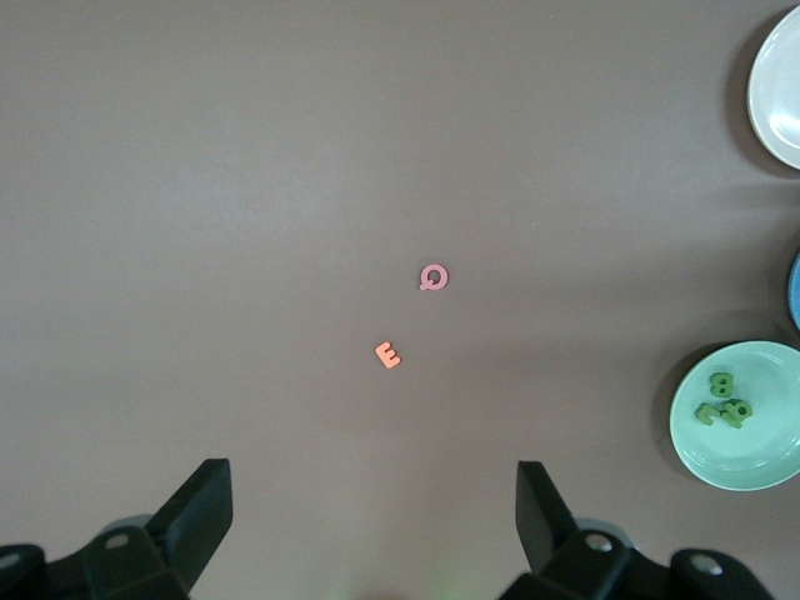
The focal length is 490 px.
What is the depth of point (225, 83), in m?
0.59
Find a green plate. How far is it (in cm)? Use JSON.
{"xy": [754, 456], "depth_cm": 64.0}
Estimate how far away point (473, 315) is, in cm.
62.6
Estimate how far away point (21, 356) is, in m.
0.65
